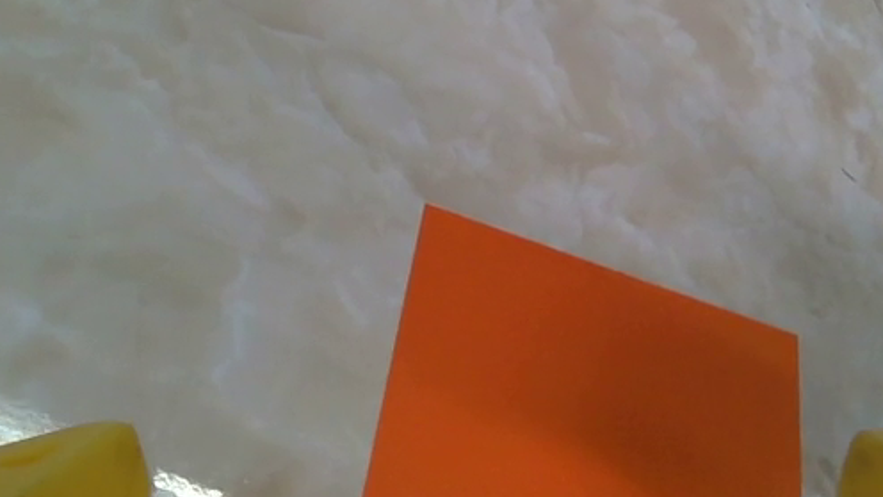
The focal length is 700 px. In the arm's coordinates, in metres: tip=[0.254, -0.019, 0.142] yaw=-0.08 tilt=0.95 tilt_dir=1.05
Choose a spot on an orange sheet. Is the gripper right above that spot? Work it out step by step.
Orange sheet: at (577, 408)
Where the gripper would land: (258, 465)
Gap right in the picture ≈ 0.110 m
Gap up in the picture ≈ 0.021 m
Picture right, in the arm's axes = (cos(yaw), sin(yaw)) = (cos(-0.08), sin(-0.08)) = (0.997, -0.080)
Picture up, in the arm's axes = (-sin(yaw), cos(yaw)) = (0.080, 0.997)
Move = gap right × picture right + gap up × picture up = 0.110 × (0.997, -0.080) + 0.021 × (0.080, 0.997) = (0.111, 0.012) m
Goal = tip + move = (0.254, -0.019) + (0.111, 0.012) = (0.365, -0.007) m
Length of the move = √(0.111² + 0.012²) = 0.112 m
Lined up (within 0.02 m)? 0.112 ≥ 0.02, so no
